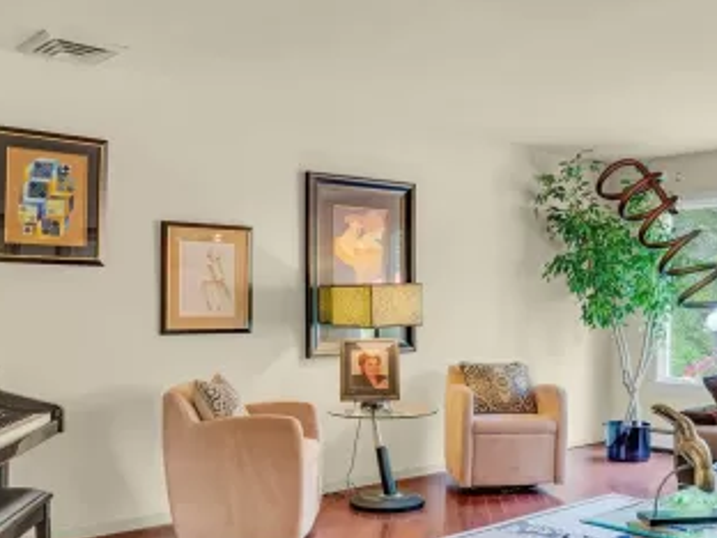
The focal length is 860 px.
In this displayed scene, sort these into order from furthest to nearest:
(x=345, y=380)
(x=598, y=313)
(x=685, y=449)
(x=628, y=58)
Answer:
(x=598, y=313) > (x=345, y=380) > (x=628, y=58) > (x=685, y=449)

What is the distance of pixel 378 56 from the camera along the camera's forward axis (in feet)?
14.0

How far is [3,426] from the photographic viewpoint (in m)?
3.28

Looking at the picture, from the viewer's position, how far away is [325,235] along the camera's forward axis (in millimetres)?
5544

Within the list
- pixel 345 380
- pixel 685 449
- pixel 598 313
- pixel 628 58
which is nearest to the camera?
pixel 685 449

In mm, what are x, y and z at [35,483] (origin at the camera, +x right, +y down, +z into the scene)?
(-1572, 1061, 4309)

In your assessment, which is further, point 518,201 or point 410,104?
point 518,201

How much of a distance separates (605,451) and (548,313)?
3.97 feet

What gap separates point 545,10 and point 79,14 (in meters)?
1.95

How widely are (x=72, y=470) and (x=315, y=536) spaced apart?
1.28m

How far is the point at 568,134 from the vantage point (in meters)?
6.21

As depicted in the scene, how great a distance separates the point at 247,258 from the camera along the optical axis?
5.18 metres

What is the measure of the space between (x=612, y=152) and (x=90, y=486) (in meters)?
4.63

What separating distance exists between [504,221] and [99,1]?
379cm

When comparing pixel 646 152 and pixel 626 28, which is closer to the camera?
pixel 626 28

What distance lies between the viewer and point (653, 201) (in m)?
6.66

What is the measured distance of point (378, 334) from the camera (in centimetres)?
582

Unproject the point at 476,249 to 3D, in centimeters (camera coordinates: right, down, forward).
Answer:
(91, -14, 644)

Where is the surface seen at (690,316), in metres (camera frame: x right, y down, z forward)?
(2.76, 0.39, 6.90)

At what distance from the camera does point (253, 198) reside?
17.2 ft

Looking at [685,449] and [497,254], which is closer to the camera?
[685,449]

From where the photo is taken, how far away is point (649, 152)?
692cm

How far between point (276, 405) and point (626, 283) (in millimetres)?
2922
